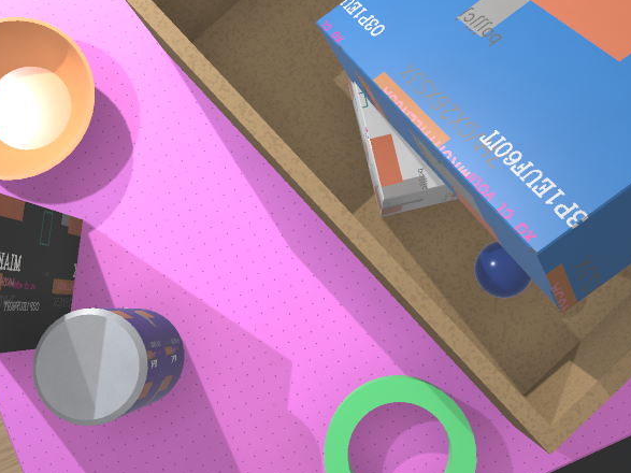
In terms of distance from the camera, by what margin does the ball at (500, 272) exceed the spot at (435, 70) in centimetres? Round it. Reply in plain English. -> Looks like 13 centimetres.
Which one is more in the foreground, the bowl at (12, 98) or the can at (106, 363)? Reply in plain English. -> the can
distance the bowl at (12, 98) and the ball at (500, 272)
(in centimetres) Round it. Reply in plain English. -> Around 40 centimetres, point to point.
What is the depth value of the spot at (15, 390) in centimetres? Round it. Reply in plain English. -> Looks like 61 centimetres.
Say whether the spot at (522, 472) sits closer to the lens than the spot at (469, 186) does. (yes/no) -> no
